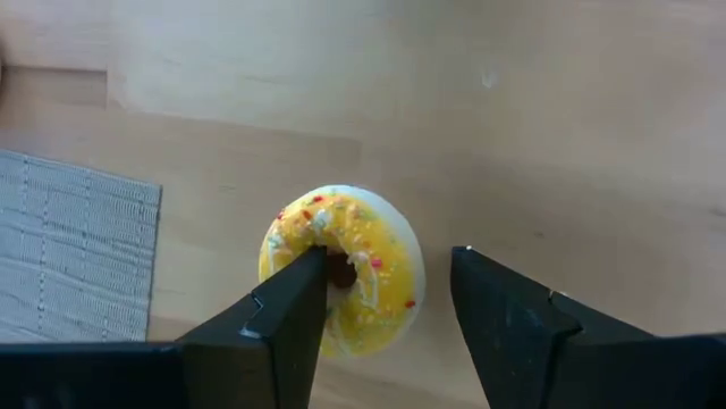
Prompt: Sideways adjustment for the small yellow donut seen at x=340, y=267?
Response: left: 16 mm

